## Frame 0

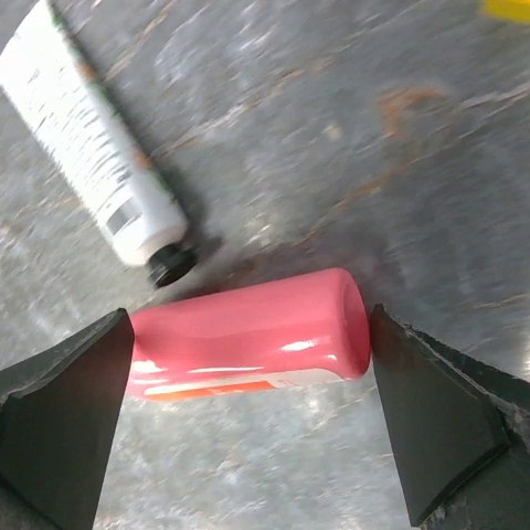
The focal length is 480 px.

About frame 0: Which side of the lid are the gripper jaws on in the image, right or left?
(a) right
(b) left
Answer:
(a)
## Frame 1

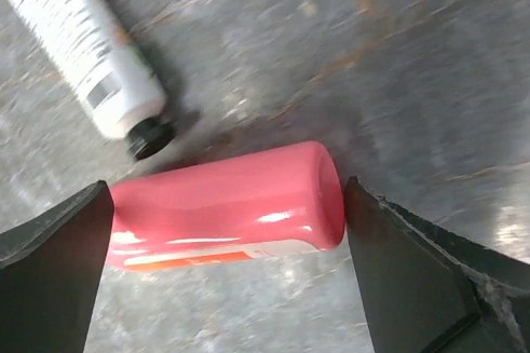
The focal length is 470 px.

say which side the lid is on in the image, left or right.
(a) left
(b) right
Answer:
(a)
